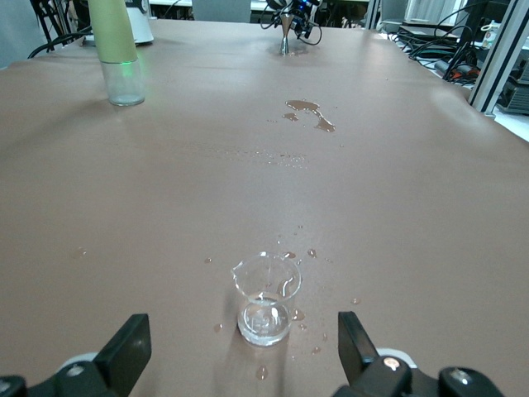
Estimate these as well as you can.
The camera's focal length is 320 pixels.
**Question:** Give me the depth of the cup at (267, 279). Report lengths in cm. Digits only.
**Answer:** 31.3

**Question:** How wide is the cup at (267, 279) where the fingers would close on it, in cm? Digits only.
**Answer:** 5.0

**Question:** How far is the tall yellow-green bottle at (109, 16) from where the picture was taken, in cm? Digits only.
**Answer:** 56.0

